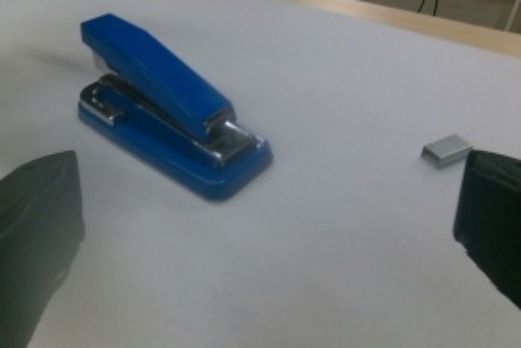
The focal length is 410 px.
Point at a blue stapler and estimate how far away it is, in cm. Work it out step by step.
Location: (151, 107)
Opposite edges: (136, 154), (191, 72)
Span in the image = sqrt((191 - 136)**2 + (154 - 72)**2) = 99 px
Physical span ~ 5.6 cm
Depth = focal length * physical span / span in the image = 410 * 5.6 / 99 = 23.2 cm
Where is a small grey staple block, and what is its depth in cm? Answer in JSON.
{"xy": [447, 151], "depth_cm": 21.5}
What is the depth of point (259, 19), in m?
0.388
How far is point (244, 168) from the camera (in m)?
0.210
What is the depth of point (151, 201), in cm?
20.6
